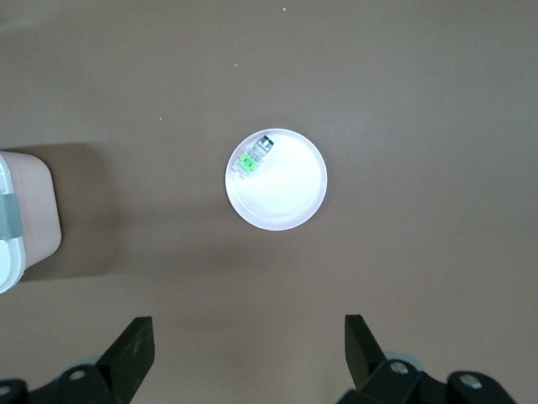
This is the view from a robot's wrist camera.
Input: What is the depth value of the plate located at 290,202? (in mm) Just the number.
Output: 605
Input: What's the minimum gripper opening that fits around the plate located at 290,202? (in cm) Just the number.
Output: 18.7
